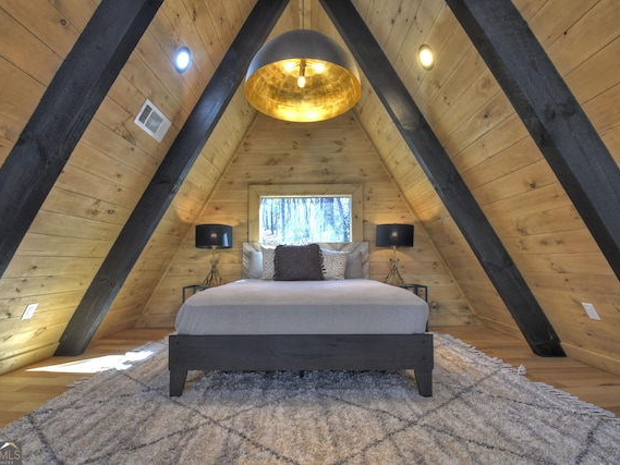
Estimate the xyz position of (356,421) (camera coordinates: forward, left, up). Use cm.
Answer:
(153, -22, -90)

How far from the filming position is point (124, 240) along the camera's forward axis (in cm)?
246

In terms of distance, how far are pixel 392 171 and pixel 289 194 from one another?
1250 millimetres

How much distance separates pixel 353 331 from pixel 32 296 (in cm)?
214

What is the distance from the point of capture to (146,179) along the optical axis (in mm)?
2453

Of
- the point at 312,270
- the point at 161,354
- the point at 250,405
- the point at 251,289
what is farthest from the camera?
the point at 312,270

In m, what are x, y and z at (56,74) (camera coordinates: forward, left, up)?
(1.42, 1.16, 0.72)

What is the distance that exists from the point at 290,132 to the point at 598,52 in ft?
9.94

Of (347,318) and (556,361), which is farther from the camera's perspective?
(556,361)

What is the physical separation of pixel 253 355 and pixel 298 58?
5.12 feet

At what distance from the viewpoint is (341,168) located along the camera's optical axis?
3.94 m

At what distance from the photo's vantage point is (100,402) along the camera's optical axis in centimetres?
170

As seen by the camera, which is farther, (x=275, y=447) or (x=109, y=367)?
(x=109, y=367)

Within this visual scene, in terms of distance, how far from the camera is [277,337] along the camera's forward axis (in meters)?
1.84

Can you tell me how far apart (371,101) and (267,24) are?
4.25 ft

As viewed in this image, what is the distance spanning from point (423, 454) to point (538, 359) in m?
1.85

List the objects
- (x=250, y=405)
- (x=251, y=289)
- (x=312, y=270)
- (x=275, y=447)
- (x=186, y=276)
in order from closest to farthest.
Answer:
(x=275, y=447) < (x=250, y=405) < (x=251, y=289) < (x=312, y=270) < (x=186, y=276)

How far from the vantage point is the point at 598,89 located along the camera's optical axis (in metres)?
1.37

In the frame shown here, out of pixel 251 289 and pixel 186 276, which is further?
pixel 186 276

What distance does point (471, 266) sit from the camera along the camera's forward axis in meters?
3.26

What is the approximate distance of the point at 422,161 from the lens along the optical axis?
2553mm

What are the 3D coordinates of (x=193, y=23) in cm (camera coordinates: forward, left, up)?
(204, 75, 135)

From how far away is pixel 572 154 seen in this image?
58.1 inches
